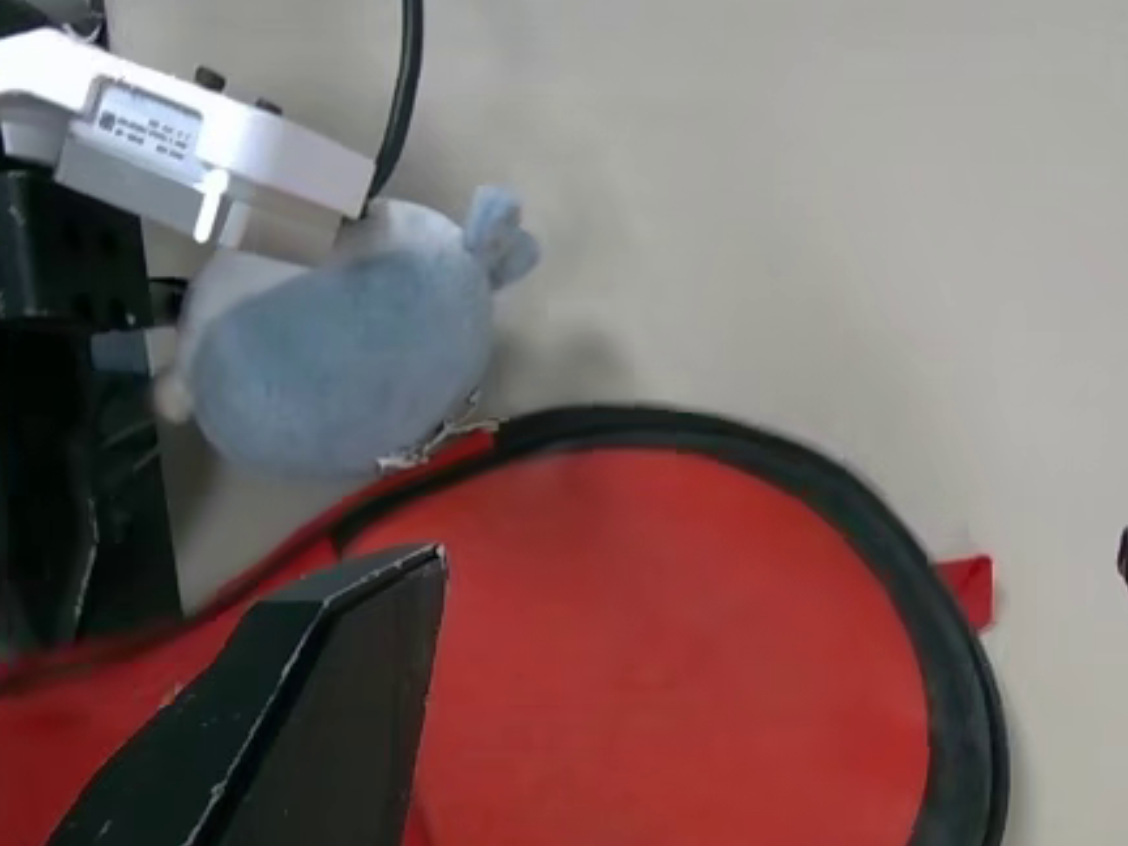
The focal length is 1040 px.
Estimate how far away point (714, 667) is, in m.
0.273
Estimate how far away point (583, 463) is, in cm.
30.2
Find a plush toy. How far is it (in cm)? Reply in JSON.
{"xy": [338, 369], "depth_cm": 25.6}
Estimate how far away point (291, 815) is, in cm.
6.7
